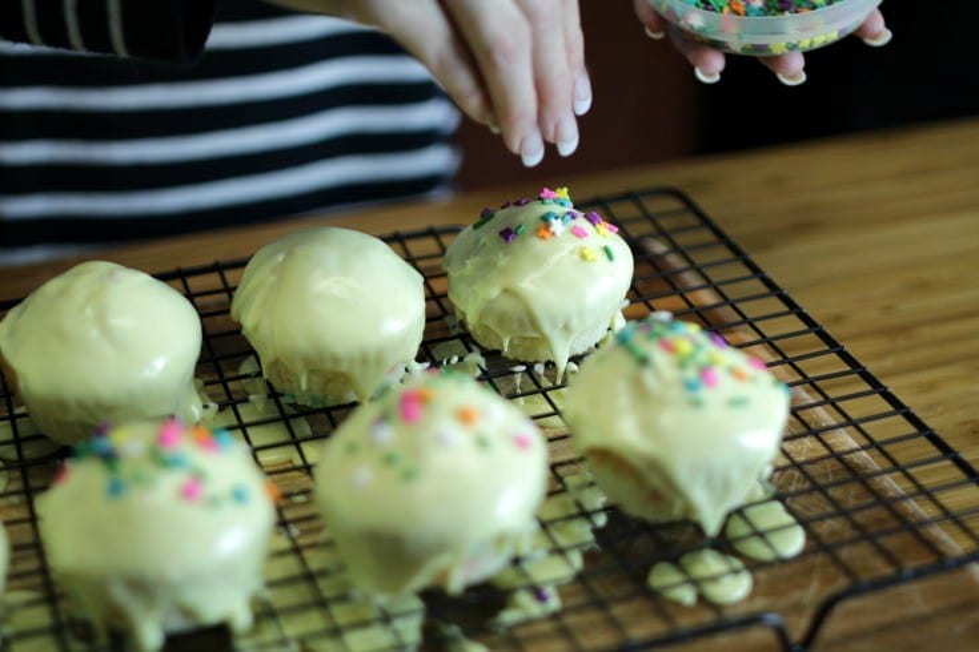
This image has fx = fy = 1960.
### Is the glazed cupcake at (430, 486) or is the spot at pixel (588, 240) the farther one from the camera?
spot at pixel (588, 240)

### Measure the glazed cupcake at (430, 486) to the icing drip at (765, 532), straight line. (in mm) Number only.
118

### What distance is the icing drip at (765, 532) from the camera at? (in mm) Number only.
604

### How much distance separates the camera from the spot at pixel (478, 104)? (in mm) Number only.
614

